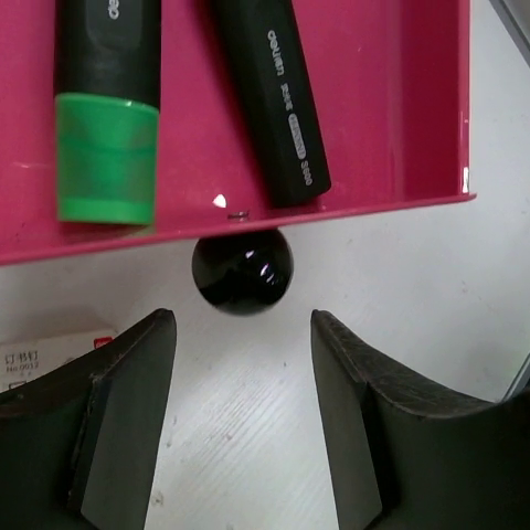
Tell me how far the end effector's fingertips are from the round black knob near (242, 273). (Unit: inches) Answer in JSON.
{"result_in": 1.2}
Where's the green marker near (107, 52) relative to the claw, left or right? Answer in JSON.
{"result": "left"}
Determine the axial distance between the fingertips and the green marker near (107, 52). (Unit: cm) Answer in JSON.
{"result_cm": 3.3}
